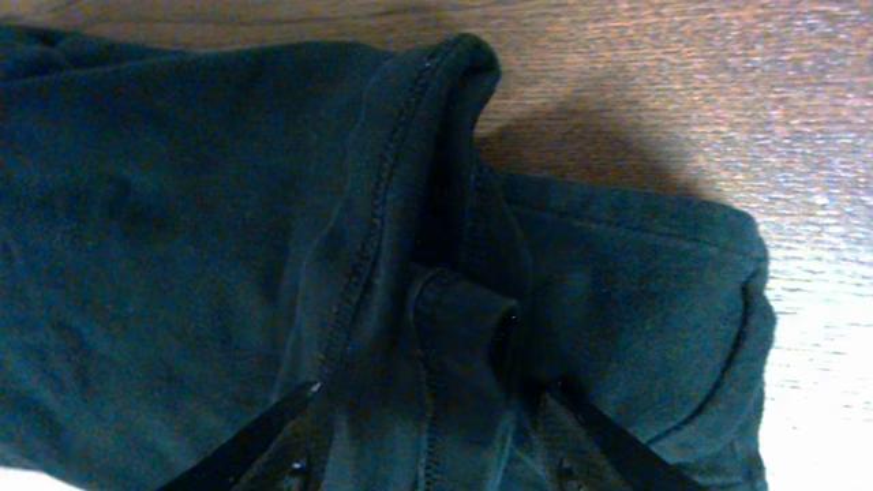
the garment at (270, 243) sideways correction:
38 mm left
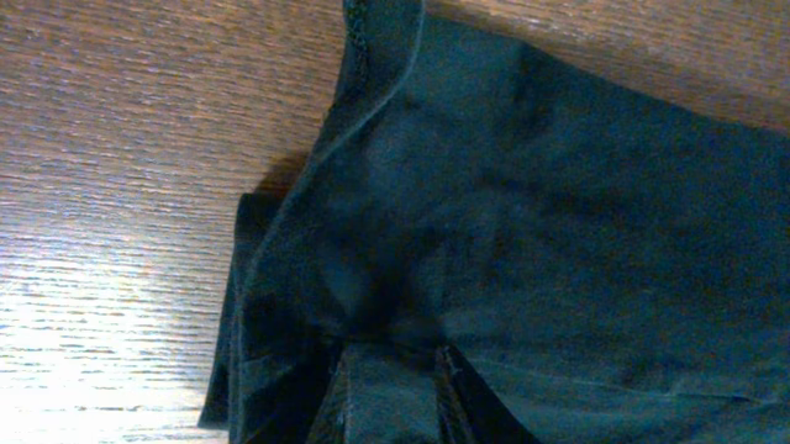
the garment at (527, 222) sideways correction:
38 mm right
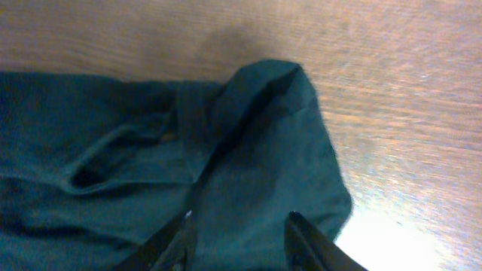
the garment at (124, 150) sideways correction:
80 mm left
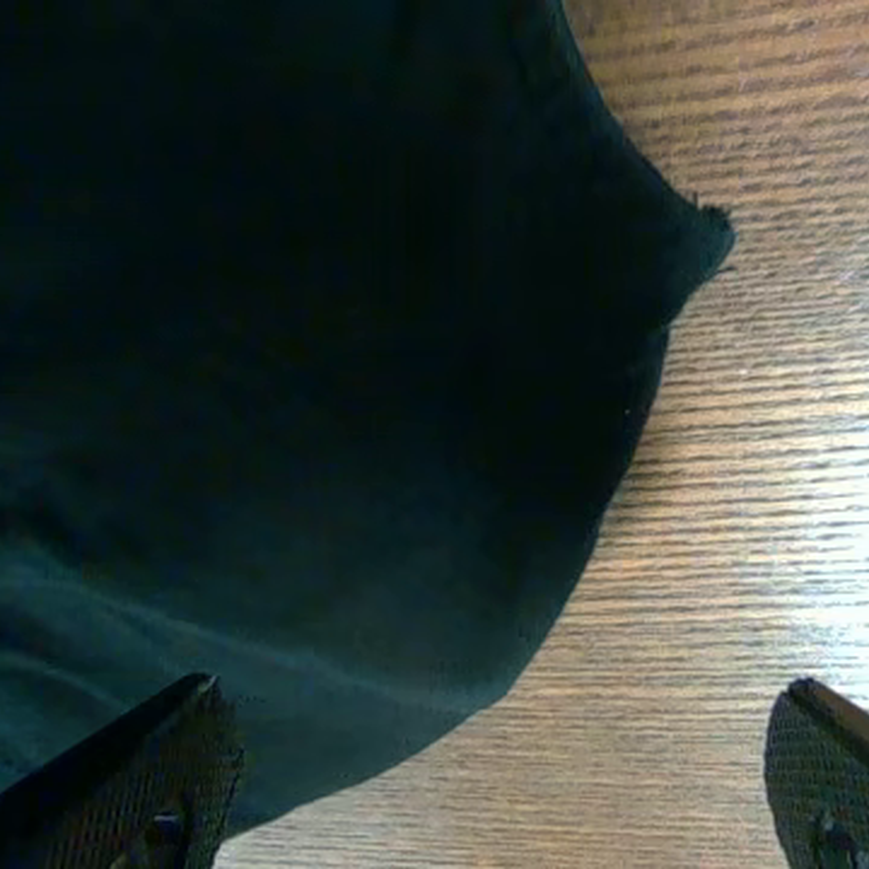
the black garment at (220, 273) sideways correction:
41 mm left
